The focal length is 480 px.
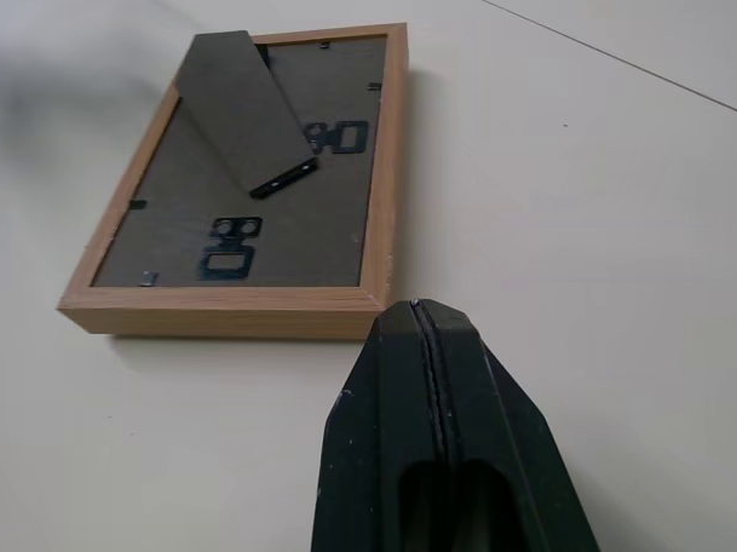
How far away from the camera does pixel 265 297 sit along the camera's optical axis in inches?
6.25

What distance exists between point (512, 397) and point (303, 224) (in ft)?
0.404

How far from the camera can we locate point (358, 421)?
0.064 m

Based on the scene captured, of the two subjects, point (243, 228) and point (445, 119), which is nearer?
point (243, 228)

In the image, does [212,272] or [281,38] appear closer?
[212,272]

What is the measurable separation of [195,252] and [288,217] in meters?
0.036

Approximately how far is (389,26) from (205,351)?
0.586 ft

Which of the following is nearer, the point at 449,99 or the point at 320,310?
the point at 320,310

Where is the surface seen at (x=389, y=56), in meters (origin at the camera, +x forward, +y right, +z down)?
(0.223, 0.010, -0.104)

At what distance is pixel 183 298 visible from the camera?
16.3cm

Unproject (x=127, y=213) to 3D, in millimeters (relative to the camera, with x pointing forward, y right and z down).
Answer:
(190, -97, -25)

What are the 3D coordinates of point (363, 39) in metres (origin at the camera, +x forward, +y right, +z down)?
(0.235, -0.002, -0.118)

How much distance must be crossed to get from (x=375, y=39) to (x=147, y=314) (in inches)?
6.64

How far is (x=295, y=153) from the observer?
0.192 meters

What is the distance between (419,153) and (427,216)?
4.0 cm

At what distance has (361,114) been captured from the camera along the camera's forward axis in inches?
8.09

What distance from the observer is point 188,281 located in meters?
0.167

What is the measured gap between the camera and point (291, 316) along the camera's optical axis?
0.158 metres

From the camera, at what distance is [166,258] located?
0.174 meters

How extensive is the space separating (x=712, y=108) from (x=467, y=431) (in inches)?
9.39

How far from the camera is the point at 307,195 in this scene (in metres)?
0.183
